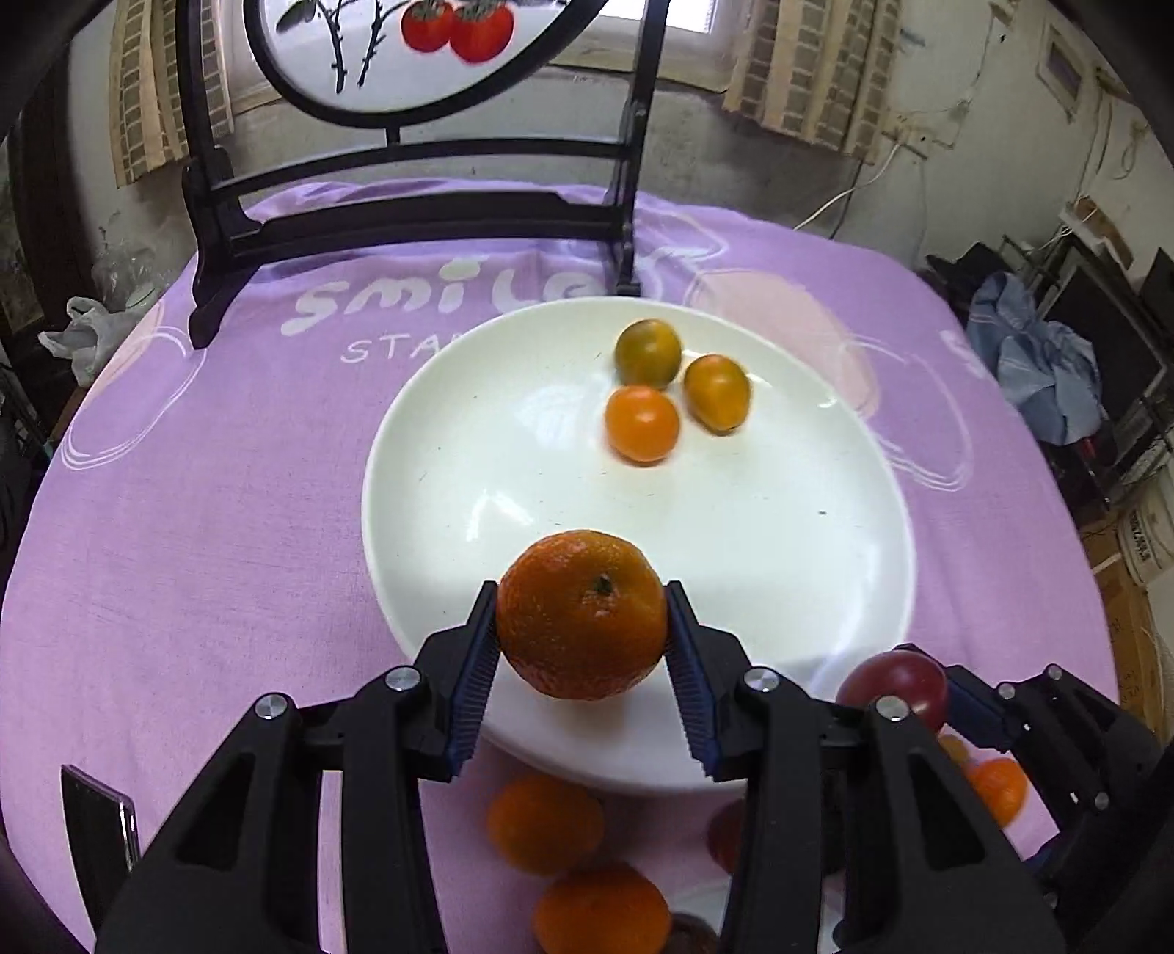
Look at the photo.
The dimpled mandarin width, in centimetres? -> Roughly 4.2 cm.
